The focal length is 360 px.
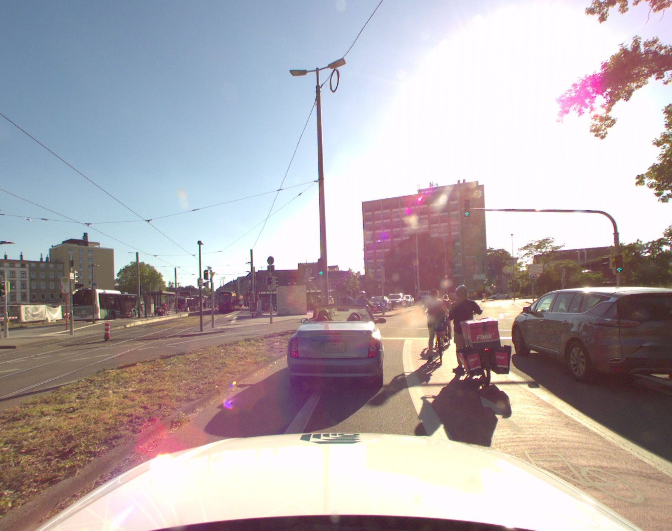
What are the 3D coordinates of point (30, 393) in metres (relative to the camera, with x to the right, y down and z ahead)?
(-5.53, 2.28, 6.18)

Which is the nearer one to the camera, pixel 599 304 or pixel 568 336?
pixel 599 304

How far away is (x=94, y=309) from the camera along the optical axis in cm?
3273

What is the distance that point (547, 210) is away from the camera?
57.0ft

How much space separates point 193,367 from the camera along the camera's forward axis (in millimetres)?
7281

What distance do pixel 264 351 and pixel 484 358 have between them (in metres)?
5.52

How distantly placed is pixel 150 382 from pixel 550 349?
7.75m

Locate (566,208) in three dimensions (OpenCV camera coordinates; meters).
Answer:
(10.64, -2.55, 17.44)

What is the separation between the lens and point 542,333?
7.80m

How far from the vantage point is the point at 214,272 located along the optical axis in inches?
861

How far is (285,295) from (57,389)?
91.8 ft

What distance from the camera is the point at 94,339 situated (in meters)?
16.9

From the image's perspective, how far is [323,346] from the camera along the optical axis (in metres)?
5.86

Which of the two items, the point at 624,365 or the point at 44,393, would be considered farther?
the point at 44,393

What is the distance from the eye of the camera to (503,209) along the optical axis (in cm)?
1740

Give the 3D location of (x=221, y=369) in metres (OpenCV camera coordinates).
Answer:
(-2.33, 2.08, 7.09)

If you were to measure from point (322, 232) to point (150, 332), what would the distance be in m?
12.1

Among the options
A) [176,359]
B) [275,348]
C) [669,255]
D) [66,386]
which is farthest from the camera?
[669,255]

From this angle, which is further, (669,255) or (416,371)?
(669,255)

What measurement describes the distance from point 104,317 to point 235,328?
70.2 ft

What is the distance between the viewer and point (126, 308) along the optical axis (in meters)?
39.9

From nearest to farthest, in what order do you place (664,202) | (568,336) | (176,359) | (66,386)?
(66,386) < (568,336) < (176,359) < (664,202)

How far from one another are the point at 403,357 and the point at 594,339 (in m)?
4.16
